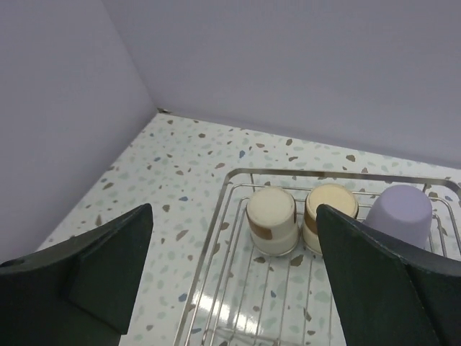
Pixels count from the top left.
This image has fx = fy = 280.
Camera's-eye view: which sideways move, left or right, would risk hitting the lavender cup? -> right
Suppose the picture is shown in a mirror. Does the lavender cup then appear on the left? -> yes
